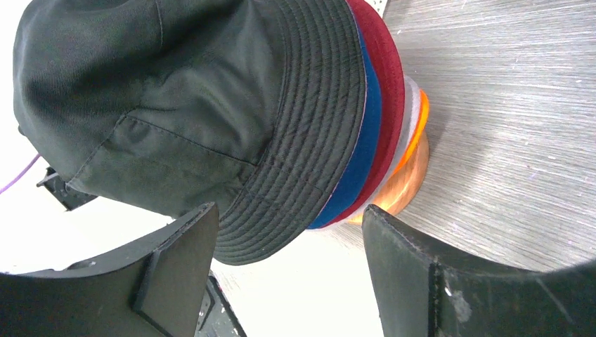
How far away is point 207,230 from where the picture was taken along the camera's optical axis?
131 millimetres

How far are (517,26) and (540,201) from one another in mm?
171

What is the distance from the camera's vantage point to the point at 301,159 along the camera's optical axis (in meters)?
0.202

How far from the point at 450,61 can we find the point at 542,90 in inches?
3.92

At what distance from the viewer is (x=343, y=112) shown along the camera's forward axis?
0.668 feet

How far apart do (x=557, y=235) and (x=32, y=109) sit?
34.3 centimetres

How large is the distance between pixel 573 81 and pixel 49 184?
58.9 cm

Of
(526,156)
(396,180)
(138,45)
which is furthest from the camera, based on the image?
(396,180)

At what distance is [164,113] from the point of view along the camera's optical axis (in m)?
0.175

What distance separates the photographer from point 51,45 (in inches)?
6.13

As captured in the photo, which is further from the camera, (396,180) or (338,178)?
(396,180)

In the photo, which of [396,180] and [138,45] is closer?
[138,45]

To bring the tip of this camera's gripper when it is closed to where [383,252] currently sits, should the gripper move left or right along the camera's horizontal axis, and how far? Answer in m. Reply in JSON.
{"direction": "right", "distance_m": 0.036}

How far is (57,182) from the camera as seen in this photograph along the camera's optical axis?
1.352ft

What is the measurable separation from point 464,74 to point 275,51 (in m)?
0.222

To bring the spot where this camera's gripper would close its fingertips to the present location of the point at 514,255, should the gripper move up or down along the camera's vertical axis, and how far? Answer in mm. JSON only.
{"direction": "down", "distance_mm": 48}

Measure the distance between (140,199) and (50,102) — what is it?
68 mm

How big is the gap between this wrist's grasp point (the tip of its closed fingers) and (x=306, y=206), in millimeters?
61

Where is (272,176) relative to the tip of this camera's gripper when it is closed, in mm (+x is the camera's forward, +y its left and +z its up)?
(53, 12, 15)

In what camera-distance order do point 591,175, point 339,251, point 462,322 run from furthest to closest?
1. point 339,251
2. point 591,175
3. point 462,322

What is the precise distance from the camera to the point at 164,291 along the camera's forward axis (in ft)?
0.290

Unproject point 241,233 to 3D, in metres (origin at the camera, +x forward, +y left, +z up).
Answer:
(0.226, 0.039, -0.045)

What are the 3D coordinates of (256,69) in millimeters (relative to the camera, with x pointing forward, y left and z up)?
(189, 23, 64)

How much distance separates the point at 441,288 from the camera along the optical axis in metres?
0.069

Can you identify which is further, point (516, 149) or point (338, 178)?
point (516, 149)

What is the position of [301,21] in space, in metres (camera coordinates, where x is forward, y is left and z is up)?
(0.212, -0.005, 0.106)

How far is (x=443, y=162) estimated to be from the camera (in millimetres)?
305
